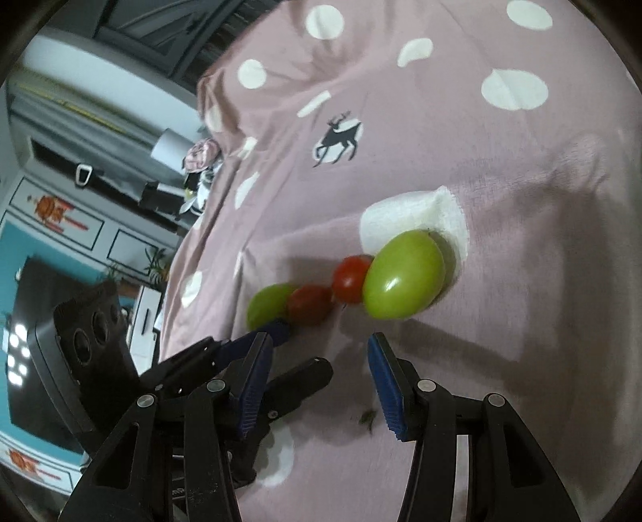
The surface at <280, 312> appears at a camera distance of 18cm.
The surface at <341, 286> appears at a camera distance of 15cm.
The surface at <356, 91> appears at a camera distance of 28cm.
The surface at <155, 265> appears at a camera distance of 201cm.
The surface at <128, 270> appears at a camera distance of 186cm.
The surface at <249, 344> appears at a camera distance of 16cm.
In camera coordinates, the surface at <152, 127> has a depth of 99cm.
